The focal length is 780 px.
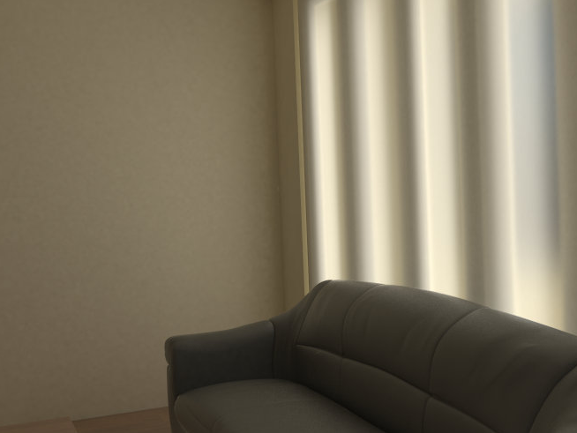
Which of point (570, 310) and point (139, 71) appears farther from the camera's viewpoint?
point (139, 71)

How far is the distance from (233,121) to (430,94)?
1.87 meters

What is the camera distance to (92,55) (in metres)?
4.67

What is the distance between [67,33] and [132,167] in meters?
0.88

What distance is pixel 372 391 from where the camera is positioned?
3131mm

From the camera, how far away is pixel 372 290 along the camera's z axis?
3434 millimetres

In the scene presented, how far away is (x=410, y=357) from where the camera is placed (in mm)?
2902

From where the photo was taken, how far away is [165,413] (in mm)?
4784

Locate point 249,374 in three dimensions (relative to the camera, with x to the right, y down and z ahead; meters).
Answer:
(-0.19, 0.78, 3.89)

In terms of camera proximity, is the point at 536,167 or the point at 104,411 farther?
the point at 104,411

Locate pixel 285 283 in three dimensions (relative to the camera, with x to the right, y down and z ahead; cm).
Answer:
(-2, 44, 516)

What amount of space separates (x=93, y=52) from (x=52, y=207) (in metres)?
0.96

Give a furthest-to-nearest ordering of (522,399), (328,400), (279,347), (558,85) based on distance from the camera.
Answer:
(279,347), (328,400), (558,85), (522,399)

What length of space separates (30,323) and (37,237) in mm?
502

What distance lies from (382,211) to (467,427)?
1.50 meters

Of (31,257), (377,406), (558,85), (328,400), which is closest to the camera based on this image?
(558,85)

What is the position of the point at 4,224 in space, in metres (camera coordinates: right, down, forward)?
(-1.64, 0.05, 4.51)

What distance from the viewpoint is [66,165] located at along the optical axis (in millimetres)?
4634

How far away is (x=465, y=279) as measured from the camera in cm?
327

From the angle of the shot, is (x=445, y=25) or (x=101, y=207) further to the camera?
(x=101, y=207)

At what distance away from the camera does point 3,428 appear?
10.00 ft

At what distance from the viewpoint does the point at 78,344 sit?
15.4 ft

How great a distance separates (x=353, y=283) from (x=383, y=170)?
592 mm
